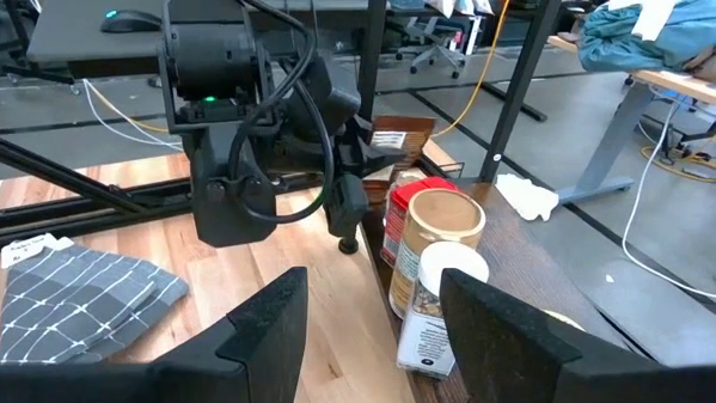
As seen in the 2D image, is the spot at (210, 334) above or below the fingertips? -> below
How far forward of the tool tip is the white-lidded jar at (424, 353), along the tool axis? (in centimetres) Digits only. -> 14.6
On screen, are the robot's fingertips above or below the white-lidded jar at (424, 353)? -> above
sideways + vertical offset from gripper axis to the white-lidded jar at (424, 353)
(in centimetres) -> right: 5.4, then down: 14.7
